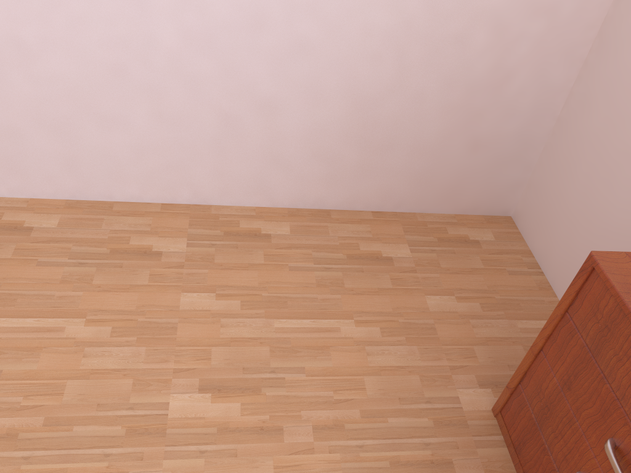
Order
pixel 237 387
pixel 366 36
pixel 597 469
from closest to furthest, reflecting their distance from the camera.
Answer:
pixel 597 469 → pixel 237 387 → pixel 366 36

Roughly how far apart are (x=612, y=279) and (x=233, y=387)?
98 cm

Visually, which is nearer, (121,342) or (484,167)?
(121,342)

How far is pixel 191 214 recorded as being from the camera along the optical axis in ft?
6.66

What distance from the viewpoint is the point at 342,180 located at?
207cm

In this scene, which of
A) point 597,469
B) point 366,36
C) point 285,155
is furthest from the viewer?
point 285,155

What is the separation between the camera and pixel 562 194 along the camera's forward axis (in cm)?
194

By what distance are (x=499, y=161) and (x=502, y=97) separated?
277 mm

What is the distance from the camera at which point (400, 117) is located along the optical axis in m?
1.92

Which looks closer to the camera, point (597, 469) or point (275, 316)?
point (597, 469)

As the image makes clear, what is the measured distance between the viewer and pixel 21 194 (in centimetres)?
197

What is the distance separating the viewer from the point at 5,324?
5.13 feet

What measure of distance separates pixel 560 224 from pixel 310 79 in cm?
102

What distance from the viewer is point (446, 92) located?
1.87 meters

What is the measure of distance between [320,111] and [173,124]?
19.6 inches

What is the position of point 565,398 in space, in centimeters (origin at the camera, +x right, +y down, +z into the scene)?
(57, 37, 124)

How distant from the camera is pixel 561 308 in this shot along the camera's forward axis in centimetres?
125

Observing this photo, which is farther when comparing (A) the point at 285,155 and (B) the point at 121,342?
(A) the point at 285,155

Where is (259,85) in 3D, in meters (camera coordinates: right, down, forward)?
(-0.18, -0.49, 1.78)

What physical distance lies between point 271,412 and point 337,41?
1125 mm

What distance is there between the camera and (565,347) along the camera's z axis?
4.07 ft

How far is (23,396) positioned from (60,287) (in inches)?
15.0

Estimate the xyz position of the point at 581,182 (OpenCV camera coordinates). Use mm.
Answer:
(895, -181, 1839)
